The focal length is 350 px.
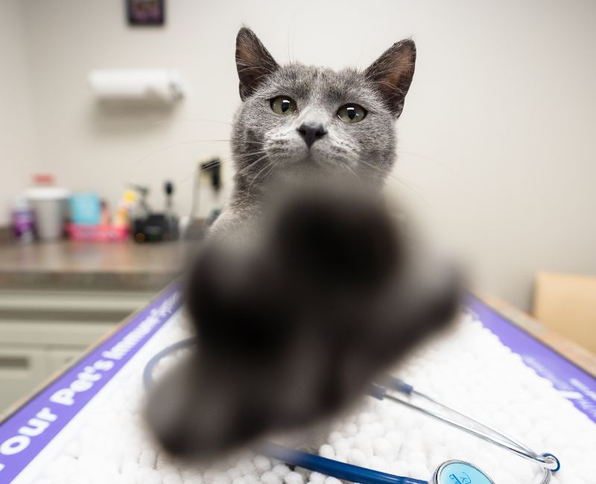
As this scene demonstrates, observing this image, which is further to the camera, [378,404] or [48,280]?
[48,280]

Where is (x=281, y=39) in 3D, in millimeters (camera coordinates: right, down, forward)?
(-18, -215, 371)

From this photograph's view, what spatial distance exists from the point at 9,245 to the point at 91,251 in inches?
17.0

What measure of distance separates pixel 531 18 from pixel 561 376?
0.51 meters

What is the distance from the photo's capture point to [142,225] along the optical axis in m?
0.96

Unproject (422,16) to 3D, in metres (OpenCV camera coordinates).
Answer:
(0.14, -0.25, 0.39)

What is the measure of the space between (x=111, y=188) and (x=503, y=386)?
115cm

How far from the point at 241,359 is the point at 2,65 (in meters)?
1.48

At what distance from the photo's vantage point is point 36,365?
96 centimetres

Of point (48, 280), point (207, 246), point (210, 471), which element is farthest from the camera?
point (48, 280)

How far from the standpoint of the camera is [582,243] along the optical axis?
1.93 ft

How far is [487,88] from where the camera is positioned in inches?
16.8

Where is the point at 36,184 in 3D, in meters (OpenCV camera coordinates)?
(-0.94, -0.21, 1.26)

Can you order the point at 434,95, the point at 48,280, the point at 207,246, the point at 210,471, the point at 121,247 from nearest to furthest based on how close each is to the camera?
1. the point at 207,246
2. the point at 210,471
3. the point at 434,95
4. the point at 48,280
5. the point at 121,247

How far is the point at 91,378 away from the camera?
1.59 feet

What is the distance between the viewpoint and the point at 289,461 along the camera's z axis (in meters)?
0.32

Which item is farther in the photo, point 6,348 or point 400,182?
point 6,348

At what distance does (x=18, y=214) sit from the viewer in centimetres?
123

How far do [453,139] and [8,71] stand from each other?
4.64ft

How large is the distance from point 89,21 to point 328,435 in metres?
0.79

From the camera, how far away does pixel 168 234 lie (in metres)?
0.73

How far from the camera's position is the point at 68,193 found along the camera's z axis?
1.18 m

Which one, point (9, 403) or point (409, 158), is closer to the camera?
point (409, 158)
